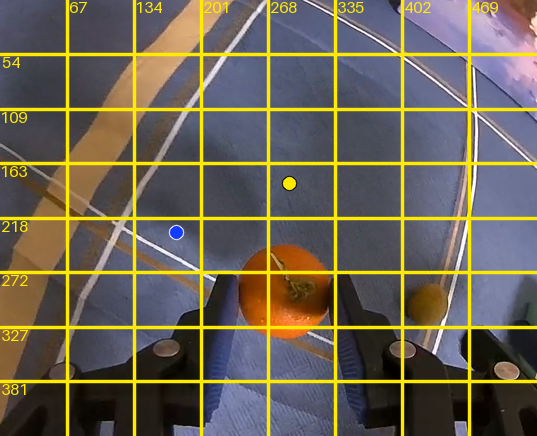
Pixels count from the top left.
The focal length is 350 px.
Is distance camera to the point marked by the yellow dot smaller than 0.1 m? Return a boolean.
false
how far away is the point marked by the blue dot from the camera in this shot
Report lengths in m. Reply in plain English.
The point marked by the blue dot is at a depth of 0.172 m.
